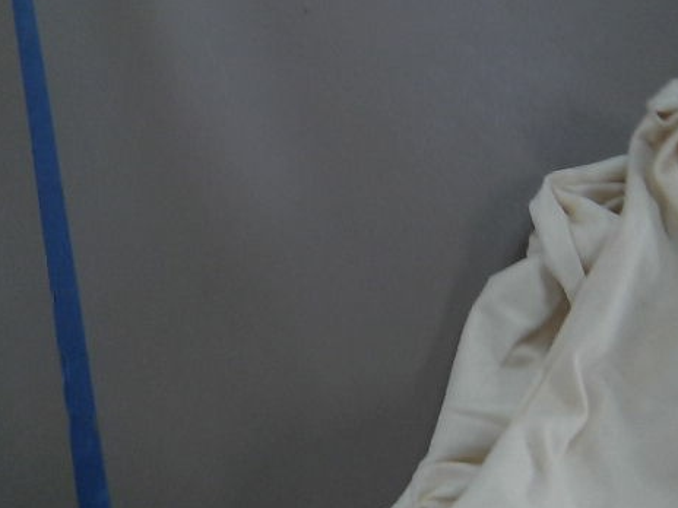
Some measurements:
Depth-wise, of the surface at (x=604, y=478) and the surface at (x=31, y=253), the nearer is the surface at (x=604, y=478).
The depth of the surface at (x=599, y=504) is 0.200 meters.
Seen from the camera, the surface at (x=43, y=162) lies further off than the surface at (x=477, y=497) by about 0.092 meters.
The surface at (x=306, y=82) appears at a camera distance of 0.286 meters.
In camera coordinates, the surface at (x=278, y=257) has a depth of 0.253 meters.
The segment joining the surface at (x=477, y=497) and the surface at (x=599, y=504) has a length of 0.043 meters.
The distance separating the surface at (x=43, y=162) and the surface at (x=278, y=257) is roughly 0.106 meters.
